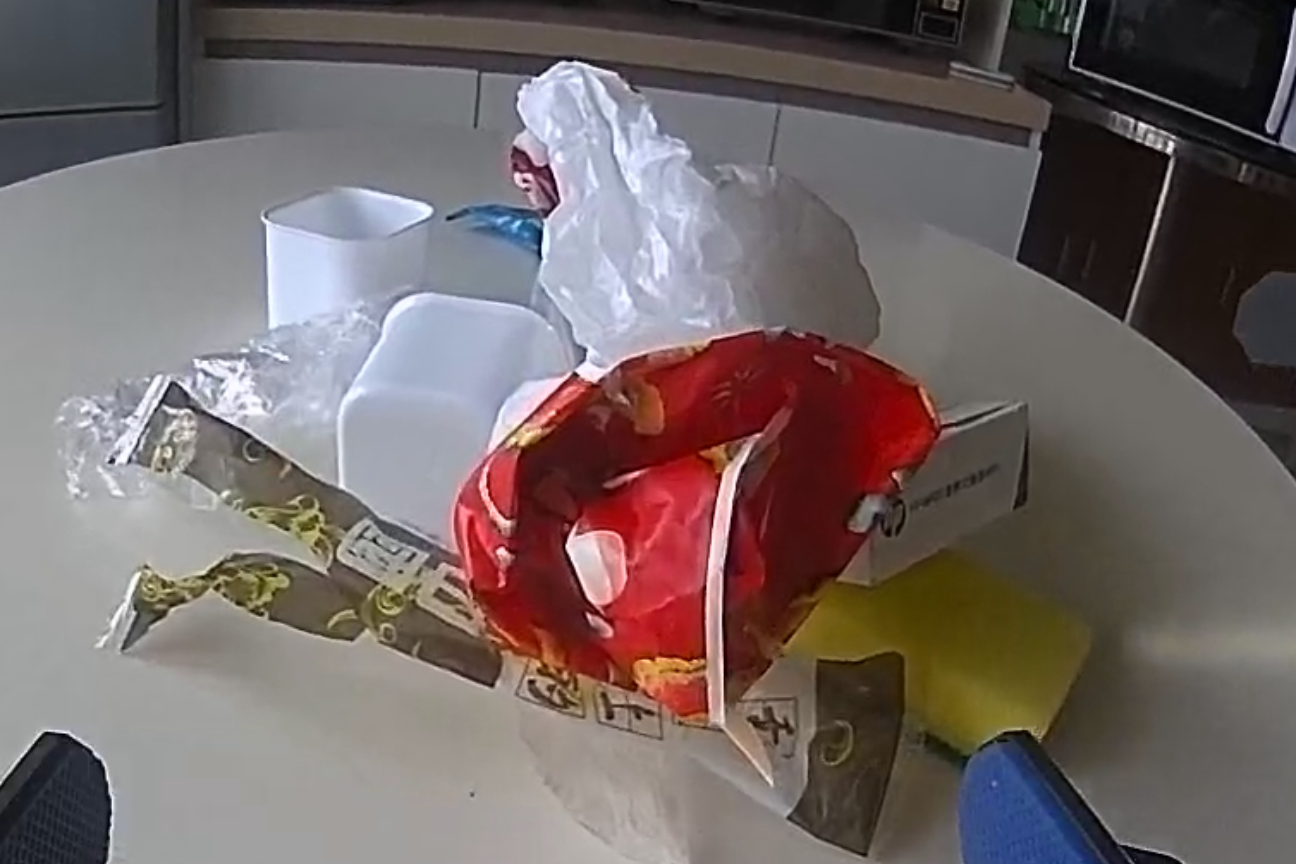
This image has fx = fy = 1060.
To drag the red wrapper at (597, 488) away from the white cup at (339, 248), should I pull it leftward in the picture?
Options: yes | no
no
After rotating the frame by 180°, which direction from the white cup, right or left, would you look to find the red wrapper?
Options: right | left
left
If a depth cutoff kept only the closer of the red wrapper and the white cup, would the red wrapper be cut out?
Options: yes | no
no
With two side-by-side cameras at this spot, which would have the bigger pixel offset between views: the red wrapper or the white cup?
Options: the red wrapper | the white cup
the red wrapper
